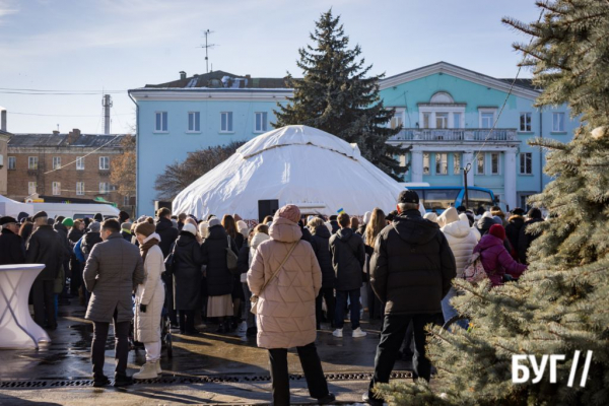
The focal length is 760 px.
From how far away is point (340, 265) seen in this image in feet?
39.4

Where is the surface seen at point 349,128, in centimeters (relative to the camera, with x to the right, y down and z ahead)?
(221, -365, 3716)

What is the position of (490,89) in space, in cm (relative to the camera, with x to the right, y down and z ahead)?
(1337, -813, 5459)

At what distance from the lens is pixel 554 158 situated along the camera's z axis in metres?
4.53

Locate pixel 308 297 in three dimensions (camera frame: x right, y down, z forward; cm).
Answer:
(3, 90, 718)

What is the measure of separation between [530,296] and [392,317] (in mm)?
2612

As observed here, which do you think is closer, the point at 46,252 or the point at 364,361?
the point at 364,361

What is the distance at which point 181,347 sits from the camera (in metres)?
11.2

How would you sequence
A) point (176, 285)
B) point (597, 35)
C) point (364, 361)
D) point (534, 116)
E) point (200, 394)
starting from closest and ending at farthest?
point (597, 35) → point (200, 394) → point (364, 361) → point (176, 285) → point (534, 116)

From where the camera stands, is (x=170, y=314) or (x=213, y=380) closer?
(x=213, y=380)

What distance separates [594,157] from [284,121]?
35588 millimetres

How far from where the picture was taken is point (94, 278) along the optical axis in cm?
856

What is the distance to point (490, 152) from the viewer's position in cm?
5378

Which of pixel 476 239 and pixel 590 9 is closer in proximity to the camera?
pixel 590 9

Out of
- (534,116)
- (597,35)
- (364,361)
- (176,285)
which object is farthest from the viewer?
(534,116)

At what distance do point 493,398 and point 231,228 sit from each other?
9.60m

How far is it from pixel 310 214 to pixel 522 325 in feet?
70.5

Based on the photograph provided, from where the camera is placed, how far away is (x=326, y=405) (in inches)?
292

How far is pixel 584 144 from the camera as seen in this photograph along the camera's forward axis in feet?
14.6

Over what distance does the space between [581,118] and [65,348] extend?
8947 mm

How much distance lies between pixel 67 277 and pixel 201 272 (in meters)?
8.03

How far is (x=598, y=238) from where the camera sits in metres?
4.20

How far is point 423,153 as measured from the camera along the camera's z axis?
5281cm
